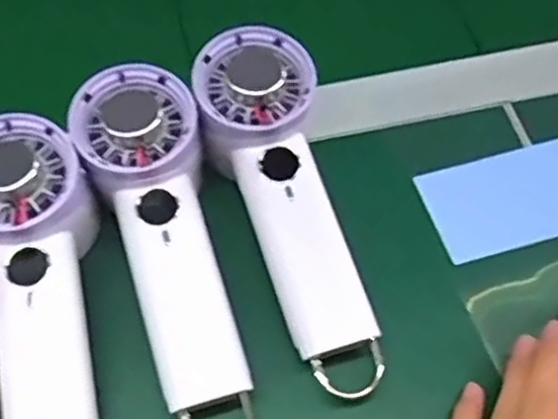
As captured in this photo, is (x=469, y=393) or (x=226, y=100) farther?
(x=226, y=100)

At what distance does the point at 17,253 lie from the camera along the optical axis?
0.327 metres

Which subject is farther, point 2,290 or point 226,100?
point 226,100

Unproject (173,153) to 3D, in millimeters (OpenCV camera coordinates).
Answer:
(-53, -27, 346)

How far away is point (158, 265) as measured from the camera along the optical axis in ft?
1.109

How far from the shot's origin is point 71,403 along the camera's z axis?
1.008 ft

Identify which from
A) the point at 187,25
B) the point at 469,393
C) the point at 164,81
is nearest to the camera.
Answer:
the point at 469,393

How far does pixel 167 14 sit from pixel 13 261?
376mm

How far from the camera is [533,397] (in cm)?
28.8

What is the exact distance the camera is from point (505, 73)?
0.447m

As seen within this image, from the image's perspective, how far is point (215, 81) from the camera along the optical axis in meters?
0.370

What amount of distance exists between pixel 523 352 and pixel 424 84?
0.191 metres

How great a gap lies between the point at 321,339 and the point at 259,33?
164 millimetres

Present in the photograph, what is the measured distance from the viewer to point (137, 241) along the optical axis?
1.124ft

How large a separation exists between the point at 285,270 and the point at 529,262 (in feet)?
0.443

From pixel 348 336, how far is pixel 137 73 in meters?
0.171

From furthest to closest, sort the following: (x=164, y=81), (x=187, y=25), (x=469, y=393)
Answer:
(x=187, y=25) → (x=164, y=81) → (x=469, y=393)

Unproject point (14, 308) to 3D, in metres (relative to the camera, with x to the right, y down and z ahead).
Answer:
(-0.125, 0.047, 0.321)

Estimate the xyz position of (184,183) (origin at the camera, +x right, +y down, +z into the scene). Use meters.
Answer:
(-0.048, -0.013, 0.356)

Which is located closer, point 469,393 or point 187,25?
point 469,393

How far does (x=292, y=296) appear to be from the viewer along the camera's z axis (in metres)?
0.340

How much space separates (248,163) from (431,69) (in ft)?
0.494

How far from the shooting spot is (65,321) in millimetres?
324
